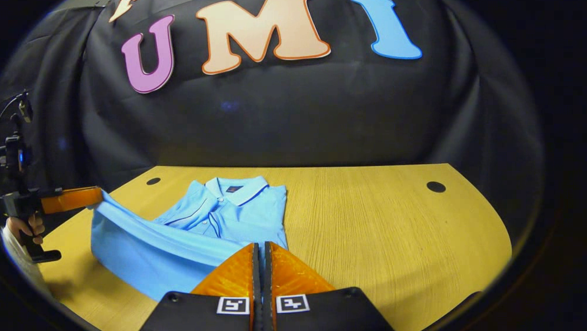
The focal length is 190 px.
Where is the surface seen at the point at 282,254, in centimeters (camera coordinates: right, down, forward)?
(-0.5, 7.2, 12.2)

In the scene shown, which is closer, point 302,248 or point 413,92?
point 302,248

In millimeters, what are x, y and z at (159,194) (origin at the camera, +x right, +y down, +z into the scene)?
(-381, 98, 434)

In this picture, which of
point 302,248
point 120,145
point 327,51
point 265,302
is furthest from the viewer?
point 120,145

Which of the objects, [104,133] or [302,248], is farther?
[104,133]

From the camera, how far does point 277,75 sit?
0.455 m

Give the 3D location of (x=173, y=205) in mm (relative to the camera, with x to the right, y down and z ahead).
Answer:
(-288, 115, 380)

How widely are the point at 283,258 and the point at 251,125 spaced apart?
473 mm

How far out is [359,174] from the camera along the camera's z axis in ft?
1.628

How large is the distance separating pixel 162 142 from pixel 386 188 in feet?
2.391

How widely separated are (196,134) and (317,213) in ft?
1.531

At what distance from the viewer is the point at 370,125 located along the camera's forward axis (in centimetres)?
50.2

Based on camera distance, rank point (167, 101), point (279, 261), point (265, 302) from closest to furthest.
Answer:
point (265, 302)
point (279, 261)
point (167, 101)

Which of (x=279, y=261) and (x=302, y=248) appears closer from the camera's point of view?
(x=279, y=261)

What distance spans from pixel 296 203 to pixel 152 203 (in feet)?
1.234

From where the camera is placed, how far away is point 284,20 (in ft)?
1.246

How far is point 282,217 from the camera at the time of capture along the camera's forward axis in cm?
33.8

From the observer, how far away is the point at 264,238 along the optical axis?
0.934 ft

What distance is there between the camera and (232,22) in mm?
374

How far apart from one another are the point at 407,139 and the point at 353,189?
28.4 cm

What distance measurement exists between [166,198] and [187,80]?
1.326ft

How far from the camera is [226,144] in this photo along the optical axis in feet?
1.841

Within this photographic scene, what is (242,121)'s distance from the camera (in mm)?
521
